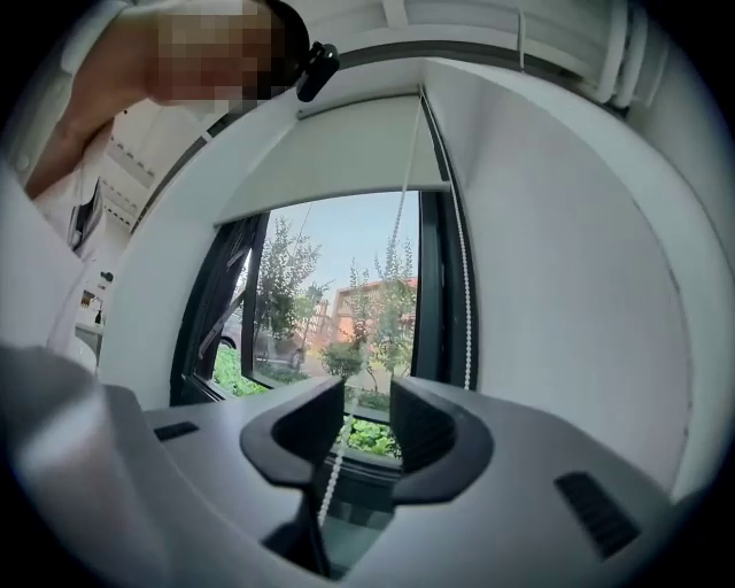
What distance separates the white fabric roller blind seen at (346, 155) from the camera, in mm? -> Roughly 423 mm from the viewpoint.
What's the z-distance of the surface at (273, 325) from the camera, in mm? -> That's 585 mm.
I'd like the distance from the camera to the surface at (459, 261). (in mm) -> The camera is 260 mm from the surface at (459, 261).
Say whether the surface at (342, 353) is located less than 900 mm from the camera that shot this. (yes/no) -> Yes.
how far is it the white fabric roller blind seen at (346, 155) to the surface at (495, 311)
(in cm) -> The distance is about 52.5 cm.
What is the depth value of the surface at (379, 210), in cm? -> The depth is 52.8 cm.
